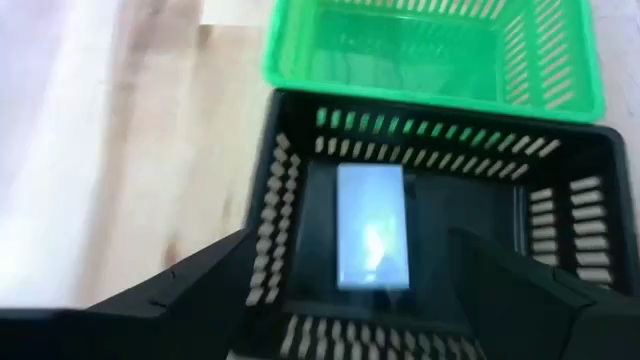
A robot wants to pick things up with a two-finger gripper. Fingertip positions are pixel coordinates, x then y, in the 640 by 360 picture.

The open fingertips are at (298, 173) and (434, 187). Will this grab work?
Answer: No

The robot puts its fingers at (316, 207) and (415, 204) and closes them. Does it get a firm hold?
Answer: Yes

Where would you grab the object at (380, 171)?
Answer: [[315, 227], [418, 227]]

